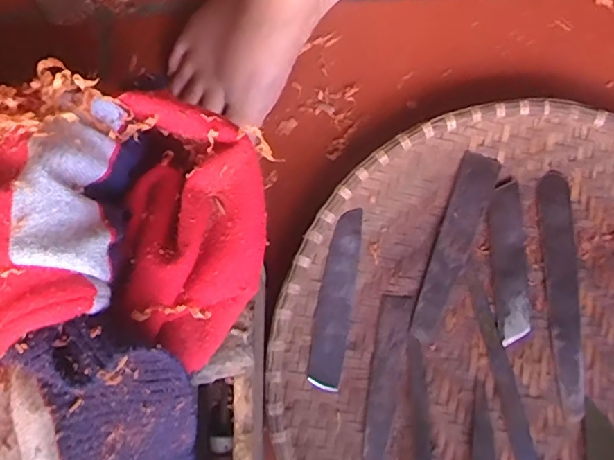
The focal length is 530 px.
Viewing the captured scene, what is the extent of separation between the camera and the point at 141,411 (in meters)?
0.187

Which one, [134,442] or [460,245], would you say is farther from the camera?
[460,245]

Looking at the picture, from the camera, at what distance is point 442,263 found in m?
0.348

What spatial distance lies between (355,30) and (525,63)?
0.125m

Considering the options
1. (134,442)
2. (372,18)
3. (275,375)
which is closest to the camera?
(134,442)

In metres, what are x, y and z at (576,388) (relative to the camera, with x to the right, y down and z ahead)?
(0.165, 0.097, 0.324)

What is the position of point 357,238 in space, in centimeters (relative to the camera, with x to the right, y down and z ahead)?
(3.3, 0.6, 34.5)

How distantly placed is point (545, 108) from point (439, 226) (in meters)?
0.102

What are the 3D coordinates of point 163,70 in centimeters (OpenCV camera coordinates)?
(-10.2, -11.3, 37.5)

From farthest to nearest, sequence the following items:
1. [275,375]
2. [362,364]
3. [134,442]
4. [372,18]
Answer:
[372,18] → [362,364] → [275,375] → [134,442]

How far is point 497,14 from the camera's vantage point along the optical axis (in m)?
0.393

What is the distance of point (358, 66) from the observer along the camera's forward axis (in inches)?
15.00

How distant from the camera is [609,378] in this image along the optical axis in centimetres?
33.3

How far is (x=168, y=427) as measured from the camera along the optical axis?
7.68 inches

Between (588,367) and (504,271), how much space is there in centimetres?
7.5

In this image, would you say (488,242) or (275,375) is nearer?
(275,375)

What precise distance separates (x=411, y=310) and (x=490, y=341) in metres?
0.053

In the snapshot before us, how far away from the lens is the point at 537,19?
1.284 ft

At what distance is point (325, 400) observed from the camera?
1.071 feet

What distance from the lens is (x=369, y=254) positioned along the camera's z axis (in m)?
0.347

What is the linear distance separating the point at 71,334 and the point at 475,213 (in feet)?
0.877

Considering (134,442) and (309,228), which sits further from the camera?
(309,228)

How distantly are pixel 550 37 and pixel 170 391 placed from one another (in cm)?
36.2
